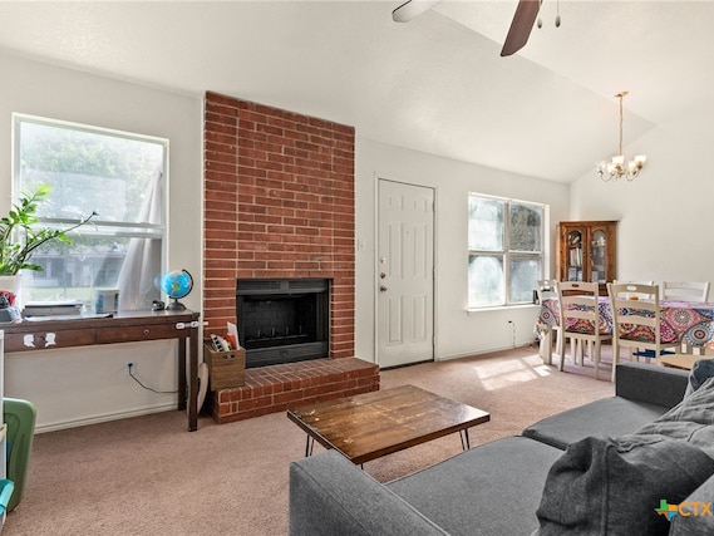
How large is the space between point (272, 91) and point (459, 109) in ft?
6.06

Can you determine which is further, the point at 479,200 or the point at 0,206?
the point at 479,200

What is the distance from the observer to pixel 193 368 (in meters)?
2.63

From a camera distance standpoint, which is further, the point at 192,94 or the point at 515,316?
the point at 515,316

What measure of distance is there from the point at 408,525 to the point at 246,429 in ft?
7.00

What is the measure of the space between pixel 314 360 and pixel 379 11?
2812 millimetres

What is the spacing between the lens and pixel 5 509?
5.33ft

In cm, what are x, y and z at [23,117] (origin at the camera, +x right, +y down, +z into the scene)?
(-216, -97, 263)

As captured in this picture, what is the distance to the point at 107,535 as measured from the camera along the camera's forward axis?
1.65 meters

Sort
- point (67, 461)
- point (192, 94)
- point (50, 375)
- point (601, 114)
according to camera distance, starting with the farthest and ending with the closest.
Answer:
point (601, 114)
point (192, 94)
point (50, 375)
point (67, 461)

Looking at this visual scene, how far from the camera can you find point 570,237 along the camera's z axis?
5941mm

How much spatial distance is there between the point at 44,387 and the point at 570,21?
4.57 m

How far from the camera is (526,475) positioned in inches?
52.5

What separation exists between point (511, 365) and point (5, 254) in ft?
14.6

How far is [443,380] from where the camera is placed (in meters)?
3.82

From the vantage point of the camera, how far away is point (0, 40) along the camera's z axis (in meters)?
2.46

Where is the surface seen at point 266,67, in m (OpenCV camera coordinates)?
(-0.67, -1.49, 2.99)

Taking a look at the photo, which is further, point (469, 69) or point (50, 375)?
point (469, 69)

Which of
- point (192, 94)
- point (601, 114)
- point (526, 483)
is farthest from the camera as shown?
point (601, 114)

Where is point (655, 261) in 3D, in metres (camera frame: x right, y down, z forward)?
(4.06, -0.08, 5.41)

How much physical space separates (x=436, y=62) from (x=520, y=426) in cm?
287

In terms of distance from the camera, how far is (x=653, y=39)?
131 inches

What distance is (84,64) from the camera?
2.71 metres
